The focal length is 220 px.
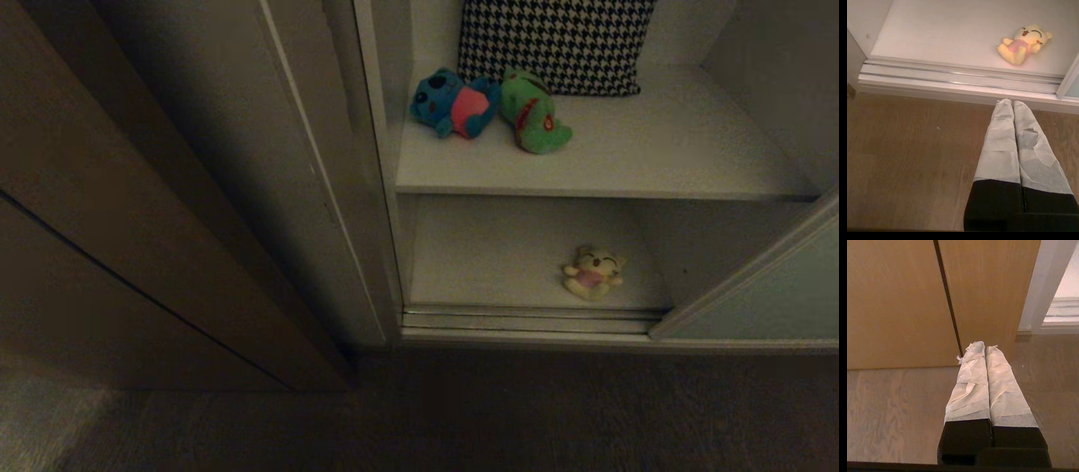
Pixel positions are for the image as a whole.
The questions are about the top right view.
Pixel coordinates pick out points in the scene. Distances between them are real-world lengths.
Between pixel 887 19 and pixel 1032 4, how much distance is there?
1.916 ft

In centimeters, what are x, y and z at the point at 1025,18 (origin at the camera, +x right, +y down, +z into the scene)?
(25.2, -39.0, 85.8)

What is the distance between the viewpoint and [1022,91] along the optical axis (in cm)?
72.9

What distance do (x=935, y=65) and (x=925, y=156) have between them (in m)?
0.313

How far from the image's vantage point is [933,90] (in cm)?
77.6

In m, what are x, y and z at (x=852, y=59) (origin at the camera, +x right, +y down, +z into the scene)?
(-0.351, -0.183, 0.759)

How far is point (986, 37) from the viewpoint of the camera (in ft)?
2.708

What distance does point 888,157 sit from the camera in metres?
0.736

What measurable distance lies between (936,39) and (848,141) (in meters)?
0.461

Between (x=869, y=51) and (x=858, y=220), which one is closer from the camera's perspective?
(x=858, y=220)

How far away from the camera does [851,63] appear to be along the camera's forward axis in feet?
2.476

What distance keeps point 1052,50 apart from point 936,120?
0.492 m

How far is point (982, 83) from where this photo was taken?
0.751 meters

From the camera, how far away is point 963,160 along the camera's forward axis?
714 millimetres

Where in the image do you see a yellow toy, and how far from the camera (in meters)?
(1023, 44), 0.711 meters

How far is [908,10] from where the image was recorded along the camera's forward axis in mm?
905

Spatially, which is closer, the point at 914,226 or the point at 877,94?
the point at 914,226
